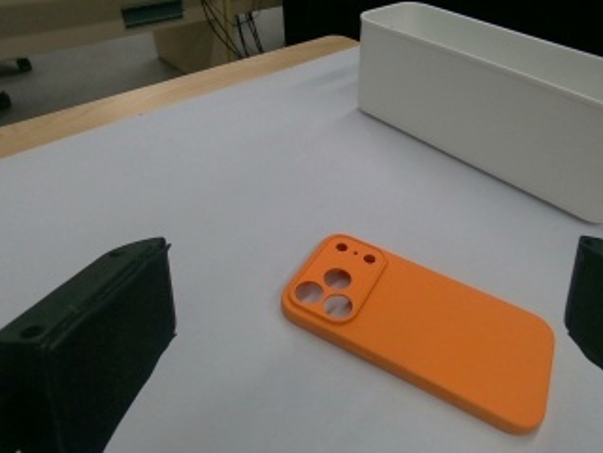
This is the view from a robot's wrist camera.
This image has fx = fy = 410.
For the orange phone case @ column 451, row 338, the stationary target, which direction must the long white bin @ column 568, row 121 be moved horizontally in the image? -> Left.
Tell me whether the orange phone case @ column 451, row 338 needs to go down or up in the image to reach the long white bin @ column 568, row 121. -> Up.
